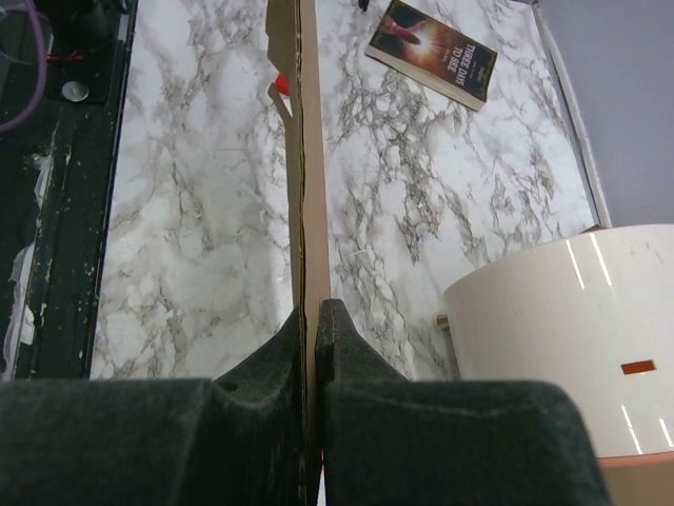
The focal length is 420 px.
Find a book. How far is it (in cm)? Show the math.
Location: (411, 41)
Endpoints: (379, 25), (487, 82)
Apparent span = sqrt((487 - 379)**2 + (82 - 25)**2) = 122 px
True span ~ 20.3 cm
Depth = focal length * true span / apparent span = 420 * 20.3 / 122 = 69.9 cm
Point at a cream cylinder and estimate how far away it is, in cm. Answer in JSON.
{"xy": [572, 313], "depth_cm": 32.1}
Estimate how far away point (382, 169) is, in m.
0.594
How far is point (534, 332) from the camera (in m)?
0.335
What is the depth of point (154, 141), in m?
0.525
